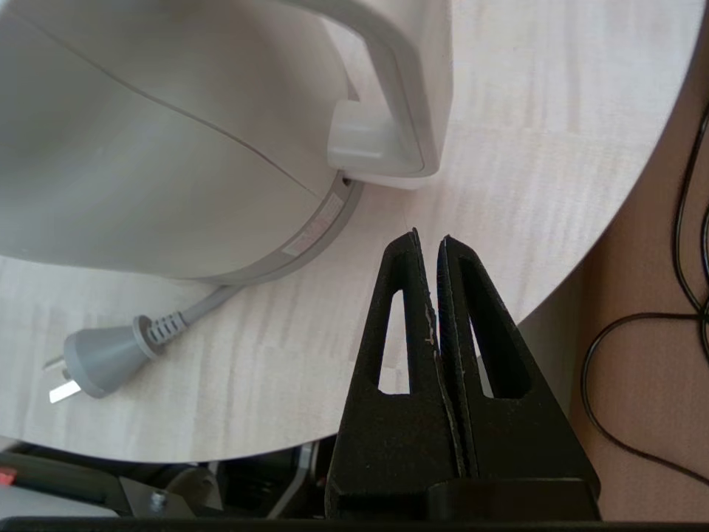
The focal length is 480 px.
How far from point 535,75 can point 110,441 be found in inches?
11.70

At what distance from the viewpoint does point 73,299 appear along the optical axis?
0.927 feet

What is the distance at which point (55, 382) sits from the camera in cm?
28.1

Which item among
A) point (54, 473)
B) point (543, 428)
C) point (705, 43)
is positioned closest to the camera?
point (543, 428)

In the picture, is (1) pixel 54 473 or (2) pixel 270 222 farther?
(1) pixel 54 473

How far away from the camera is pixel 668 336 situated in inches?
18.73

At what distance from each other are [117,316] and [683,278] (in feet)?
1.700

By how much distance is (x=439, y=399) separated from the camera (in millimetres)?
81

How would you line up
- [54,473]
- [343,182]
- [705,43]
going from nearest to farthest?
[343,182]
[54,473]
[705,43]

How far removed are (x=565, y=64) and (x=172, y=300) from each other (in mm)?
240

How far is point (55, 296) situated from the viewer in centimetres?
28.6

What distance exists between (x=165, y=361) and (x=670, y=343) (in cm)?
48.5

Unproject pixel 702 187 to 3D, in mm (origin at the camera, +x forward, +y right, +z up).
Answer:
(474, 371, 84)

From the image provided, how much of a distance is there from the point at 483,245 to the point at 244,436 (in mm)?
158

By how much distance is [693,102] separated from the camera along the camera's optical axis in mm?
477

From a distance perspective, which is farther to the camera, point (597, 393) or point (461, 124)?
point (597, 393)

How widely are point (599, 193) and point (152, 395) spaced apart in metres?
0.255

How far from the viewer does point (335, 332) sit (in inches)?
9.75

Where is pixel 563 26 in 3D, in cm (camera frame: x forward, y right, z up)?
(23.2, 10.6, 12.1)

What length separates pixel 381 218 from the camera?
0.247m

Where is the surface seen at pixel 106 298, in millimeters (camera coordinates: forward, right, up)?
(278, -137, -18)

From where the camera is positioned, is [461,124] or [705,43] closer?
[461,124]

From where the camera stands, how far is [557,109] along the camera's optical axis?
23.0 cm
